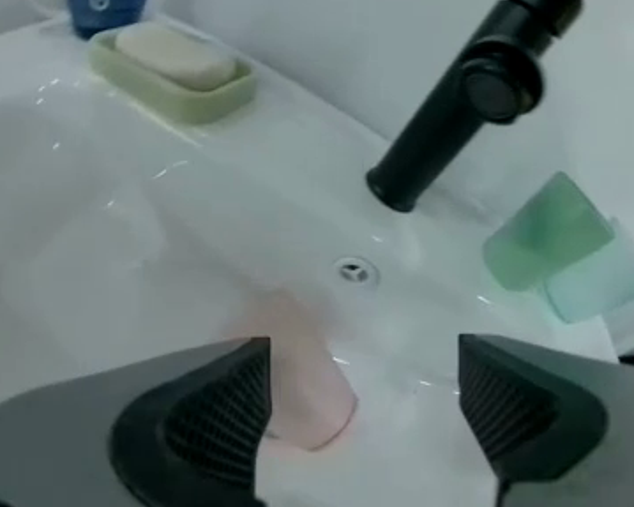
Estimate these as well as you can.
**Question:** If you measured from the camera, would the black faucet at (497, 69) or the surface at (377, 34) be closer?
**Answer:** black faucet at (497, 69)

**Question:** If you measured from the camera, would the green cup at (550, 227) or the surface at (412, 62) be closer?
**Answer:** green cup at (550, 227)

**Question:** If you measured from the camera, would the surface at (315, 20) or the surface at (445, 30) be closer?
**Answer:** surface at (445, 30)

